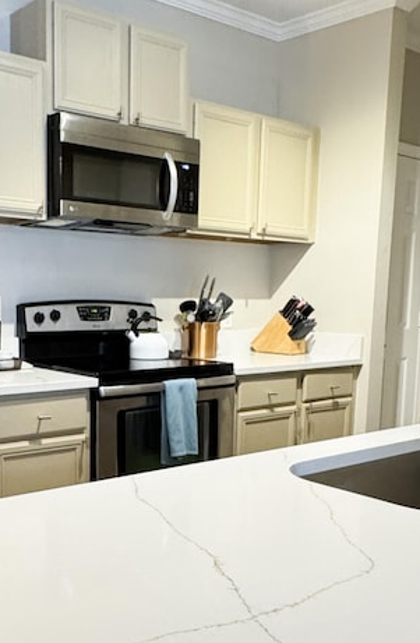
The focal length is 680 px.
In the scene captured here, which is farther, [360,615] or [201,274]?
[201,274]

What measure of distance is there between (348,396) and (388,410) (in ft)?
2.64

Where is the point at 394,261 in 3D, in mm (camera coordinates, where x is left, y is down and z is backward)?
(-1079, -364, -4159)

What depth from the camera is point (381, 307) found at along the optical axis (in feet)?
11.8

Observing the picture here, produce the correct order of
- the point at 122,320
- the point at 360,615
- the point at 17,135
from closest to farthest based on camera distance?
the point at 360,615 → the point at 17,135 → the point at 122,320

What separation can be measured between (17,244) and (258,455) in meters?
1.94

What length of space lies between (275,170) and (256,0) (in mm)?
882

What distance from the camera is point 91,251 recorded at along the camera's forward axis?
3170 mm

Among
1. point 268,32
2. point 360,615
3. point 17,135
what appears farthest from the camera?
point 268,32

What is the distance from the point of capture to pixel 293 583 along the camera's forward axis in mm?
785

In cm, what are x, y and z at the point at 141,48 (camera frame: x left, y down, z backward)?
(30, -119, -288)

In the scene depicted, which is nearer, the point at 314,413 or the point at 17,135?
the point at 17,135

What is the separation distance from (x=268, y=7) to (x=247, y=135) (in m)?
0.75

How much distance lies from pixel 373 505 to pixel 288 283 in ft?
9.70

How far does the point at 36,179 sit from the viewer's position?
103 inches

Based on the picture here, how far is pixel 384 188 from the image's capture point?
11.6 feet

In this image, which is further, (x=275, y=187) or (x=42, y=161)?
(x=275, y=187)

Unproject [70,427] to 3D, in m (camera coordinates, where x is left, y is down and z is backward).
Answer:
(0.51, 0.38, -2.43)

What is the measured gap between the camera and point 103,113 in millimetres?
2789

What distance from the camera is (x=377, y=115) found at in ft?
11.5

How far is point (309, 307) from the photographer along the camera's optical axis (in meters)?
3.64

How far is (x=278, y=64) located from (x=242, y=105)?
391 millimetres

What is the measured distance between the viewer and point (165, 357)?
3051 millimetres
